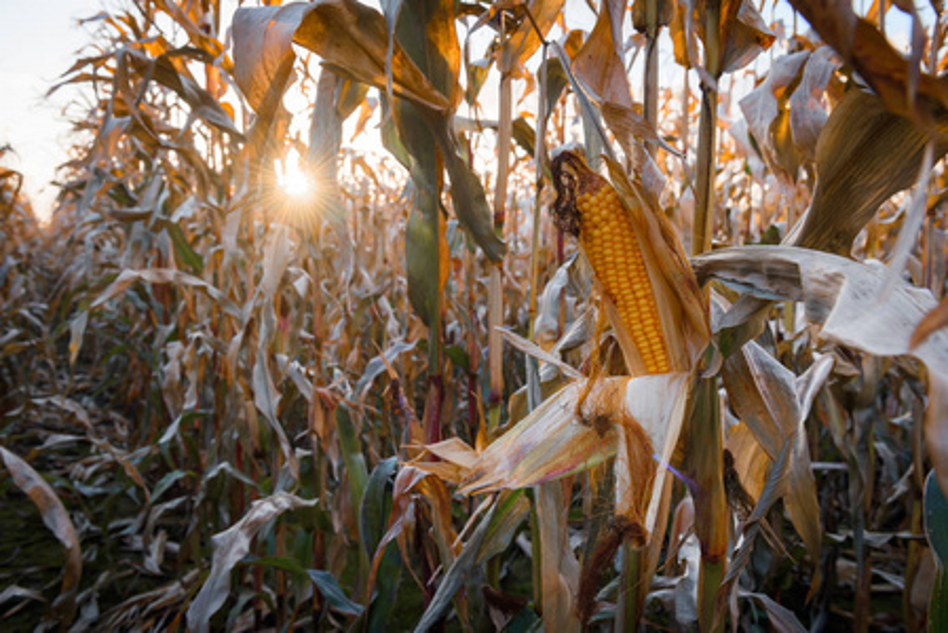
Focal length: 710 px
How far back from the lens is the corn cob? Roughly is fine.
Approx. 0.56 m

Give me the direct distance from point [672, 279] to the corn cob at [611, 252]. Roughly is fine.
Approx. 0.05 m

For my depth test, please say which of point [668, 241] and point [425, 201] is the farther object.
Point [425, 201]

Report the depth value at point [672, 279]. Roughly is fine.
Approx. 0.54 m

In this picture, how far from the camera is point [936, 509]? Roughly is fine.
Approx. 0.56 m

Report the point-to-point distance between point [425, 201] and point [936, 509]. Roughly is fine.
Approx. 0.53 m

